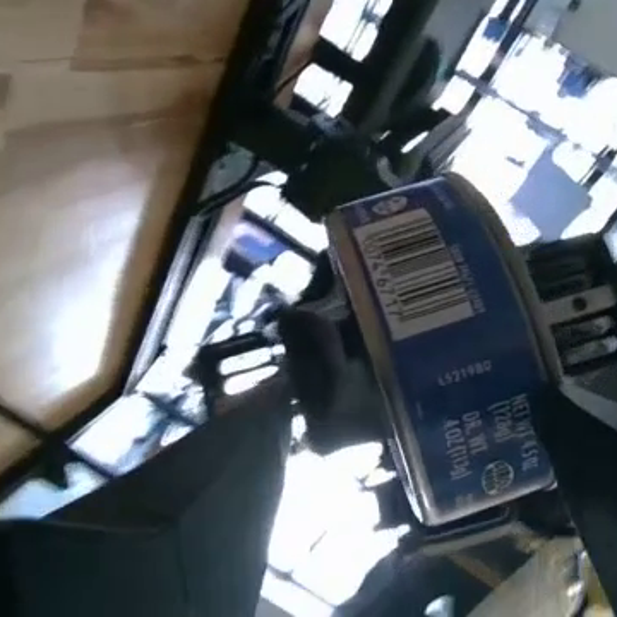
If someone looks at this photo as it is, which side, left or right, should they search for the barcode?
right
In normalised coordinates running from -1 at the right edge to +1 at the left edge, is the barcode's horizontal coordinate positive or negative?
negative
